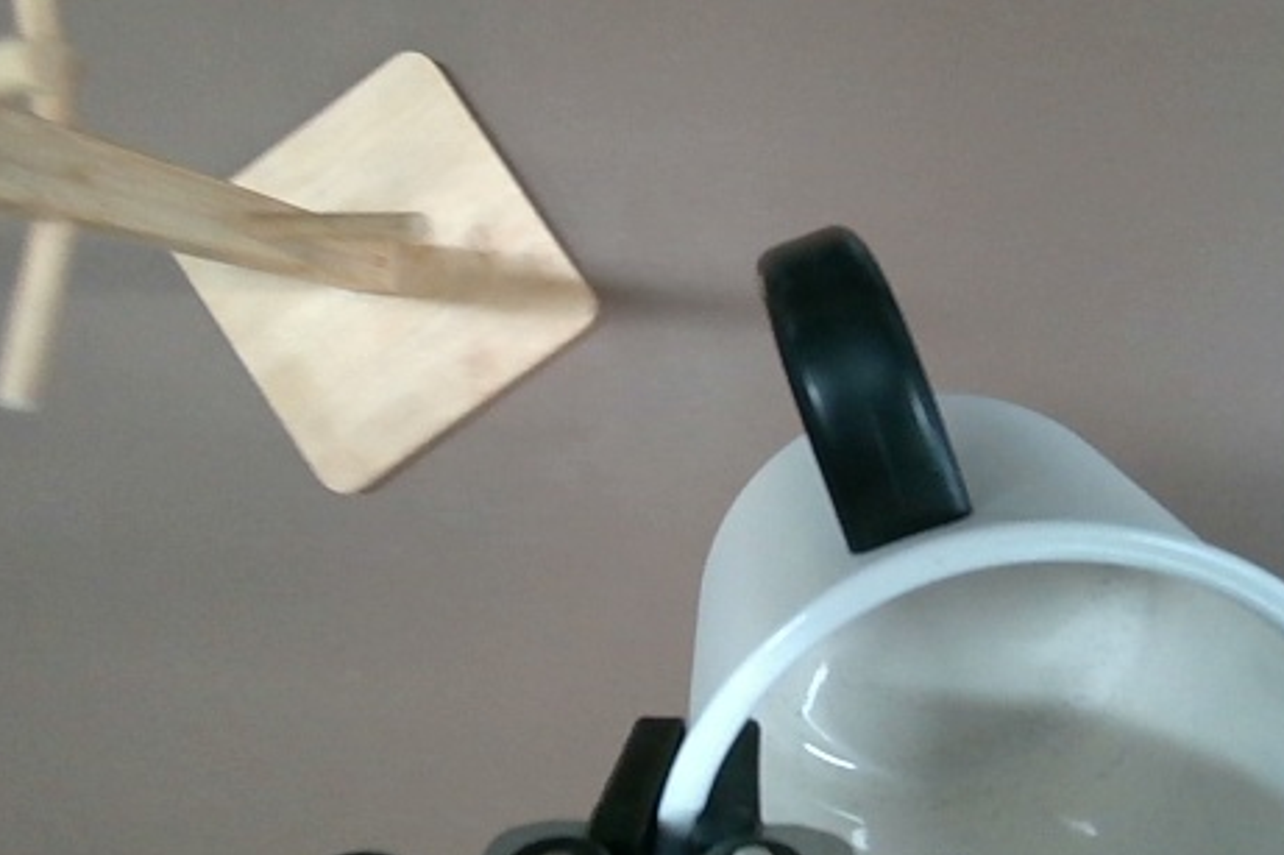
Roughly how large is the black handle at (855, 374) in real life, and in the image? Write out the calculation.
Actual size ≈ 3.9 cm
Edge pixels: (805, 239), (913, 531)
Size in the image = sqrt((913 - 805)^2 + (531 - 239)^2) = 311 px
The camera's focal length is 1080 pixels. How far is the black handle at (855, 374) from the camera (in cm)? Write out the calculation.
Distance from the camera = focal length * actual size / size in the image = 1080 * 3.9 / 311 = 13.5 cm
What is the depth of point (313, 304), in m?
0.522
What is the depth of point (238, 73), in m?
0.533
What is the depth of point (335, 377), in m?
0.521
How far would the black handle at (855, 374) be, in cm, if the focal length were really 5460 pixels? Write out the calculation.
Distance from the camera = focal length * actual size / size in the image = 5460 * 3.9 / 311 = 68.5 cm
